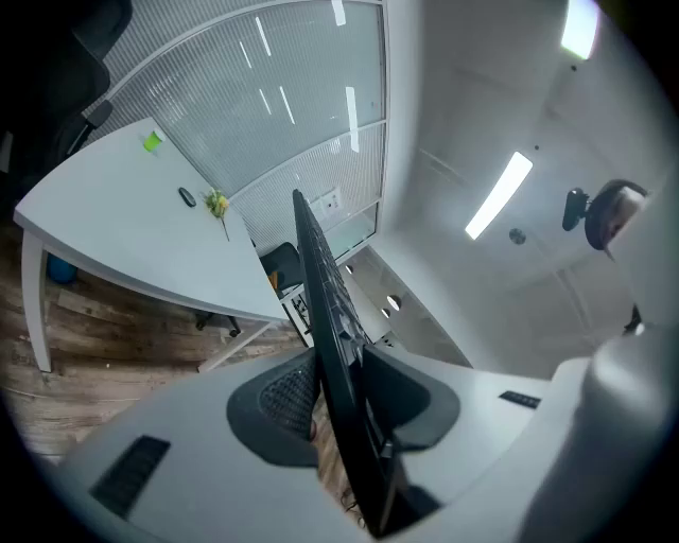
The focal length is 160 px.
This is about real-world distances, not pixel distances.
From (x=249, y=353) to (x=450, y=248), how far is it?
321.3cm

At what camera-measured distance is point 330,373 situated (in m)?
0.095

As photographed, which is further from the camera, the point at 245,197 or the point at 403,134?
the point at 403,134

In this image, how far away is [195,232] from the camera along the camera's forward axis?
0.469 meters

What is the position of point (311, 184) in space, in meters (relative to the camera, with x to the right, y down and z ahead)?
(-0.277, -0.822, 1.394)

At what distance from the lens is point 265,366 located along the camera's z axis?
0.075 metres

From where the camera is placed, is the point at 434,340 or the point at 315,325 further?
the point at 434,340

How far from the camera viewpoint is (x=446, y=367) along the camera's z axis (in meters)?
0.068

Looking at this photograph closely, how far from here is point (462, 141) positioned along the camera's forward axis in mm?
1236

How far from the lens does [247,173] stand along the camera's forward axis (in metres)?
0.983

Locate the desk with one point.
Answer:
[118, 233]

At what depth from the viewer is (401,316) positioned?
4787mm

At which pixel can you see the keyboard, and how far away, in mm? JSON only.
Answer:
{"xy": [336, 351], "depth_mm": 101}

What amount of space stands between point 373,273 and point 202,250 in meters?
4.677

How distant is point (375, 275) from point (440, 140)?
3.864 m

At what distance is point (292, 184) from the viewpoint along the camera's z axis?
1.278 meters

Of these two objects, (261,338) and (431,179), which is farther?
(431,179)

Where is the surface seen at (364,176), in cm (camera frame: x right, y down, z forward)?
(27.6, -109.5, 169.3)

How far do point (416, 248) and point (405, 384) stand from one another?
330.2 centimetres
